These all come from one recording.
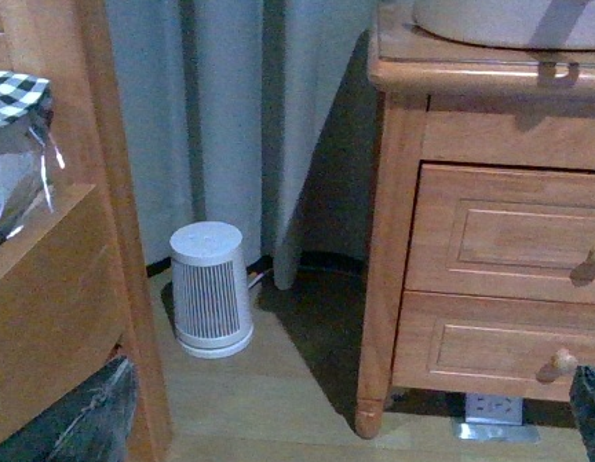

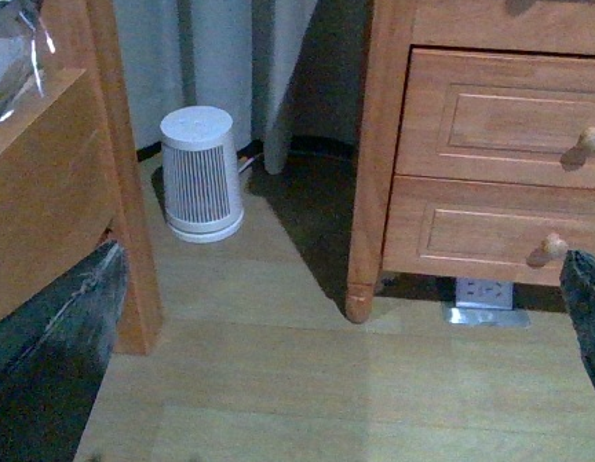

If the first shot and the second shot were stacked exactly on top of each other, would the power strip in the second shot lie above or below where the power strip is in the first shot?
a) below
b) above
b

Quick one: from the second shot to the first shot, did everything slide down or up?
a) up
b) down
b

